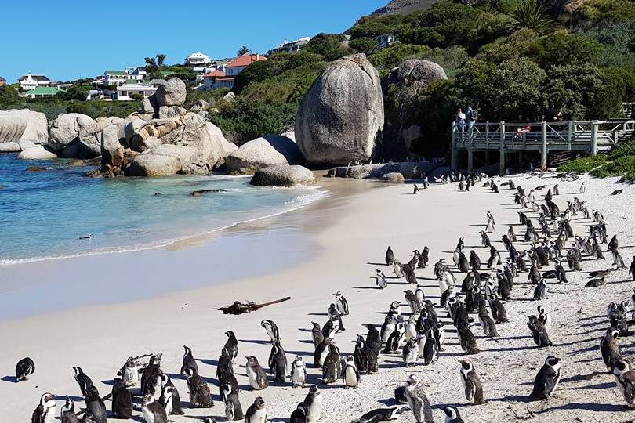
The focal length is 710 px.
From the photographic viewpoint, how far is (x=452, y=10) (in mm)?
77000

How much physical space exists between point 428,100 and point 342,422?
3026 cm

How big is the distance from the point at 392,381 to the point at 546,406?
6.79 feet

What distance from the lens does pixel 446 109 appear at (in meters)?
34.2

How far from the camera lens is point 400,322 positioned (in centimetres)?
997

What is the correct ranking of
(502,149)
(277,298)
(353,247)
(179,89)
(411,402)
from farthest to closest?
(179,89) > (502,149) > (353,247) > (277,298) > (411,402)

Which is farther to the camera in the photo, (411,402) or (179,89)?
(179,89)

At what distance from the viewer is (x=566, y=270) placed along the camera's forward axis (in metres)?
13.1

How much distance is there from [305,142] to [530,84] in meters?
11.5

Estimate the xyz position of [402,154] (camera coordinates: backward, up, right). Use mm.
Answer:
(-37344, 2986, 4468)

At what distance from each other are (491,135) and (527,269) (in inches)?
648

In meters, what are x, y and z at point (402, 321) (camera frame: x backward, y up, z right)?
(-10.05, -1.56, 1.20)

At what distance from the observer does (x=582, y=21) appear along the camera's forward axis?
51344 millimetres

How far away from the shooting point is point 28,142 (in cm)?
7100

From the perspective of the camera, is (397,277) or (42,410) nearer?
(42,410)

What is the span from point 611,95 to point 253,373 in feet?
83.6

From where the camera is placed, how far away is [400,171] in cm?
3231

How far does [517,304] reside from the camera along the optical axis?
36.7 feet

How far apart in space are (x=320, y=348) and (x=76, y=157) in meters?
54.5

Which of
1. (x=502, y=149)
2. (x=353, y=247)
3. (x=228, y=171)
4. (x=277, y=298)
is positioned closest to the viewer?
(x=277, y=298)

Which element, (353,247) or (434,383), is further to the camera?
(353,247)

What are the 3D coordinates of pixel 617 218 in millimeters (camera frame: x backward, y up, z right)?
(-17609, -184, 7428)

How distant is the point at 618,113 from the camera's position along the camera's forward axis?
30.1 m
